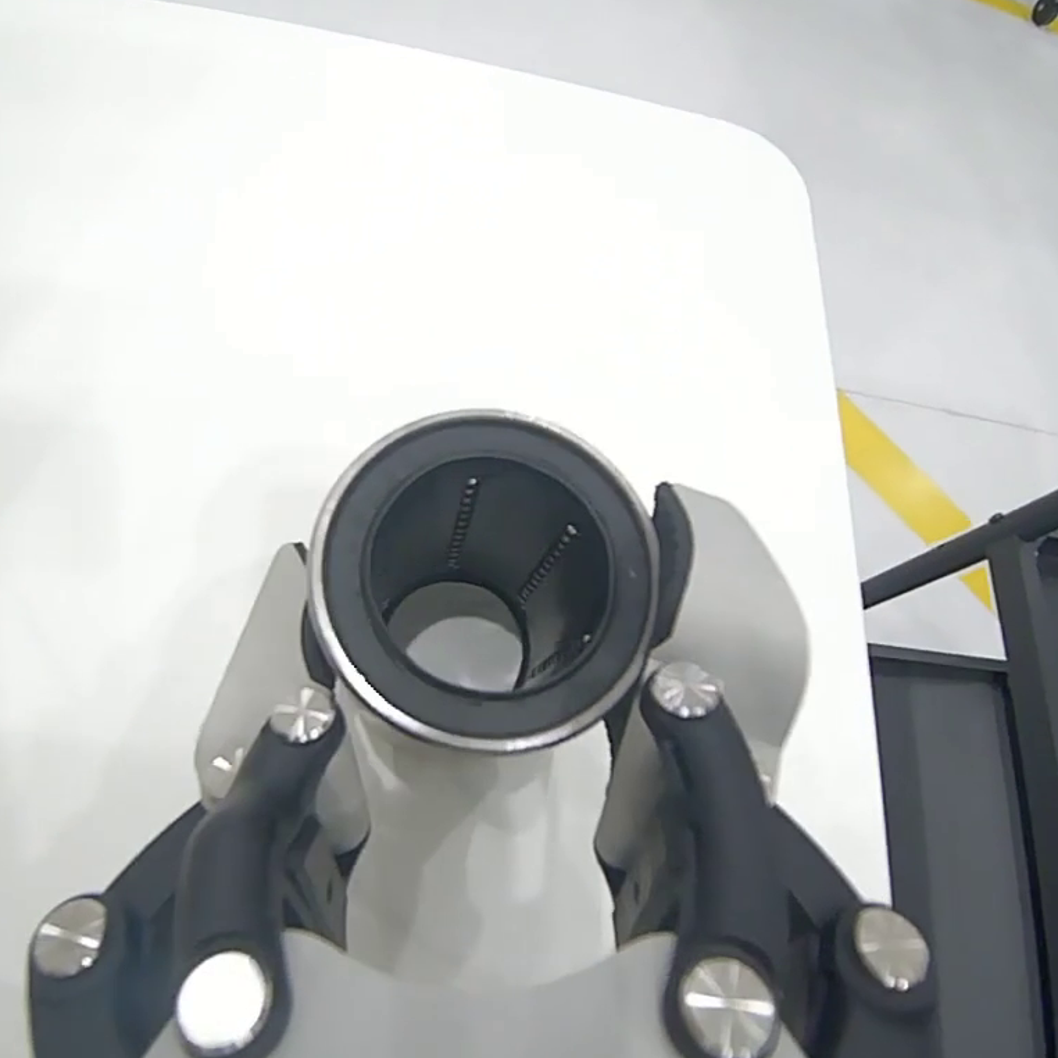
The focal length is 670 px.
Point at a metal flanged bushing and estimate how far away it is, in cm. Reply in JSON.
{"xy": [499, 522], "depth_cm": 12.1}
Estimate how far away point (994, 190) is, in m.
1.314
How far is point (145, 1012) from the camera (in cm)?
6.6
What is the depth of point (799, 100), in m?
1.286
